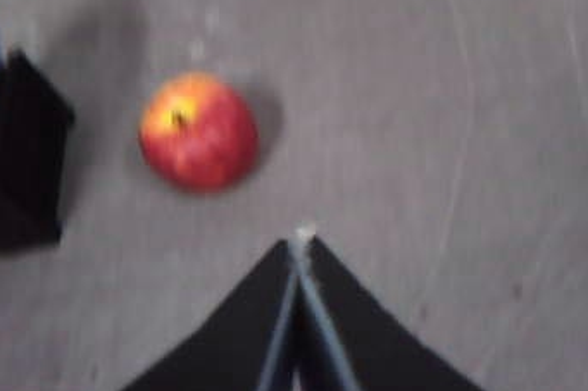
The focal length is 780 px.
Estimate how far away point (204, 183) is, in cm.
49.4
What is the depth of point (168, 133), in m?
0.482
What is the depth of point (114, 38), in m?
0.645
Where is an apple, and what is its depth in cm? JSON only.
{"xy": [197, 131], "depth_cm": 48.0}
